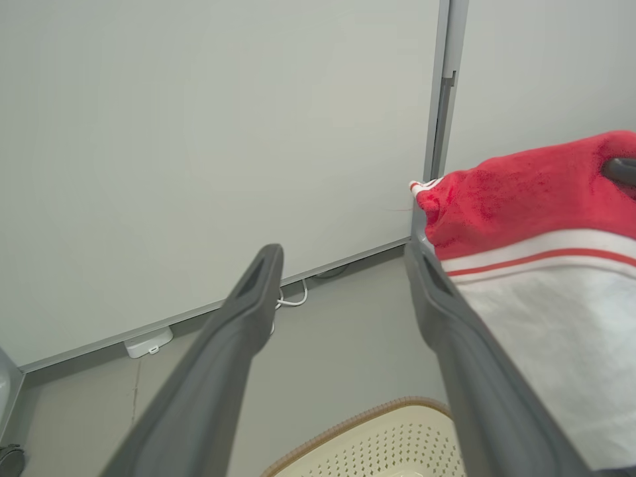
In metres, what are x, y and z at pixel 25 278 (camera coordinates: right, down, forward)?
(-0.503, 0.069, 0.597)

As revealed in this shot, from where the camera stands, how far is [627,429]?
0.109m

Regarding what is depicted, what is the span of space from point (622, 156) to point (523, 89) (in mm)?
853

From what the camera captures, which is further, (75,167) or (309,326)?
(309,326)

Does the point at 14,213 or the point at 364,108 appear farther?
the point at 364,108

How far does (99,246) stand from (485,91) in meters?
0.904

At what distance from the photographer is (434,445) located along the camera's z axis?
45.3cm

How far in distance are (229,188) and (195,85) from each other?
0.190 meters

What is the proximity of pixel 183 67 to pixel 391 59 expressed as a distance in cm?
39.2

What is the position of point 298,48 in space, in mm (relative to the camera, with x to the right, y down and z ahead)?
(-34, -339, 570)

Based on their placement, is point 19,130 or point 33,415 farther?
point 33,415

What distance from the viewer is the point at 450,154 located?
0.824 meters

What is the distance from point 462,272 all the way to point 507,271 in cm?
2.8

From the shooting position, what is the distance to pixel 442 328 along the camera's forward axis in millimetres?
70

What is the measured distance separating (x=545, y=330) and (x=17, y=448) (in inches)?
32.40

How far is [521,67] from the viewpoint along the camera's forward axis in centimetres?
75.5

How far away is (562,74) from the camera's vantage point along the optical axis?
2.642 ft

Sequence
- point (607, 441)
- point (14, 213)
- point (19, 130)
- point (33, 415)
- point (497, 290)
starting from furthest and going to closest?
point (33, 415) → point (14, 213) → point (19, 130) → point (497, 290) → point (607, 441)

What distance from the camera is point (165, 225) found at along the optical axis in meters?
0.642

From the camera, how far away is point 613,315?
11.8 centimetres

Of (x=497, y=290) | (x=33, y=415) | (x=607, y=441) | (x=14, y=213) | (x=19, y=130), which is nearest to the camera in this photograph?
(x=607, y=441)

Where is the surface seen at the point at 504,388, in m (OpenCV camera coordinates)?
(0.033, 0.027, 0.054)

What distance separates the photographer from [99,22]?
18.28 inches
